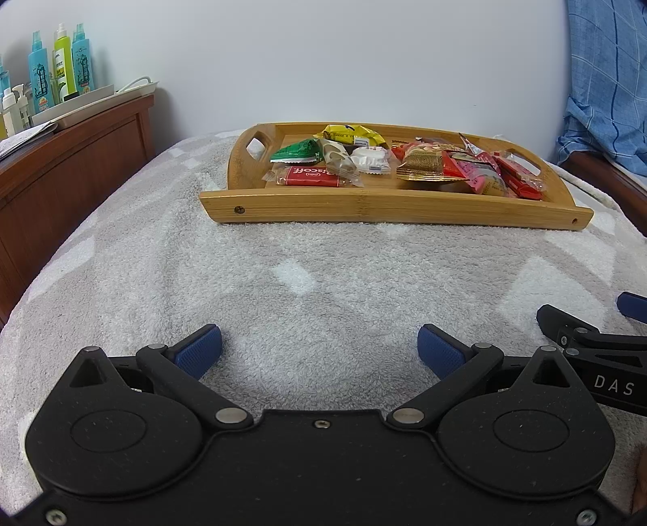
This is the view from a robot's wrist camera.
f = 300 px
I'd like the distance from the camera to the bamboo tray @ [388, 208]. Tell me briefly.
The estimated depth of the bamboo tray @ [388, 208] from the camera is 22.7 cm.

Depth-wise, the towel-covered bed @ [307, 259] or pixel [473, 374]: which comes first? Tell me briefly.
Of the towel-covered bed @ [307, 259] and pixel [473, 374], the camera is closer to pixel [473, 374].

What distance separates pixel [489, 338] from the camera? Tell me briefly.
The z-distance from the camera to pixel [489, 338] is 15.1 cm.

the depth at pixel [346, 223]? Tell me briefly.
Measured from the camera, pixel [346, 223] is 23.5 cm away.

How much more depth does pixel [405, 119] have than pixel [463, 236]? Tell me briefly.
The extra depth of pixel [405, 119] over pixel [463, 236] is 36.4 cm.

